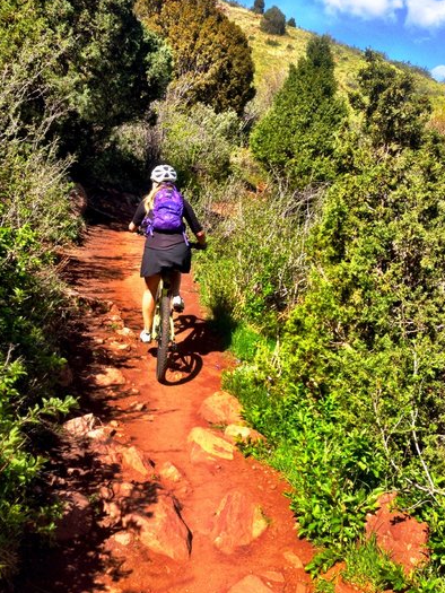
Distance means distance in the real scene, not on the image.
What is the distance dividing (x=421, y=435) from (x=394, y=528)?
768 mm

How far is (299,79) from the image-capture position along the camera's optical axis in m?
18.8

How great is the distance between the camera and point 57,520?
9.33 ft

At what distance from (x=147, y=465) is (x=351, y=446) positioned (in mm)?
1483

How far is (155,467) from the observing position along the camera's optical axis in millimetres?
3803

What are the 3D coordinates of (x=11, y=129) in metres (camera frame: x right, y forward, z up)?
(-2.44, 5.66, 1.94)

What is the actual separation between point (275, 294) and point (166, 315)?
2.15 metres

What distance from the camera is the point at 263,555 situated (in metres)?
3.13

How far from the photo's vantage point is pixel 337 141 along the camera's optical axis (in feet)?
17.6

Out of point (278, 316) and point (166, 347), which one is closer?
point (166, 347)

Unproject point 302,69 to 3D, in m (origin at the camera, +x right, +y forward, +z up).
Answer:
(3.21, 19.86, 9.15)

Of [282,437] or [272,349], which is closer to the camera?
[282,437]

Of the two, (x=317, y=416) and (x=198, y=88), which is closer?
(x=317, y=416)

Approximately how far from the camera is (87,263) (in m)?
8.45

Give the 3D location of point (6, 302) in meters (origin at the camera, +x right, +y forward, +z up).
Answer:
(-1.50, 3.40, -0.04)

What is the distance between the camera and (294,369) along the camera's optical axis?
4.44m

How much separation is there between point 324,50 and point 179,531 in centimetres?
2984

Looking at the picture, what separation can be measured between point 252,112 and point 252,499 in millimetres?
26762

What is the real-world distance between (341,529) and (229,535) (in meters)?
0.71

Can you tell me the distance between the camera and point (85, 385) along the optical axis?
464cm

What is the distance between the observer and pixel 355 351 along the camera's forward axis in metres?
3.93

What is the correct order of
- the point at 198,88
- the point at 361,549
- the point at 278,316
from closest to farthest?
1. the point at 361,549
2. the point at 278,316
3. the point at 198,88

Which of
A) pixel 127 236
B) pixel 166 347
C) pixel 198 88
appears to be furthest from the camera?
pixel 198 88
